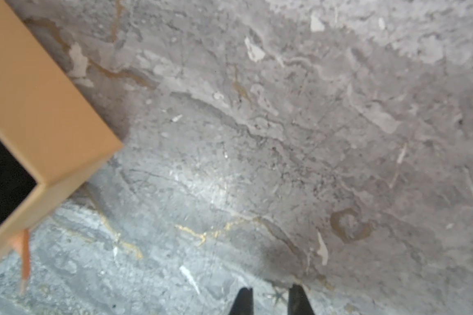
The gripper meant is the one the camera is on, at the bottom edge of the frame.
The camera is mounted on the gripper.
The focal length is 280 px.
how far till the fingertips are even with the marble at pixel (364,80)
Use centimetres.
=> 2.0cm along the approach axis.
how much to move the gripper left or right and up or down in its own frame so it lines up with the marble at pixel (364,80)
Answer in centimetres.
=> The gripper should go 2.7cm to the right and 6.7cm up.
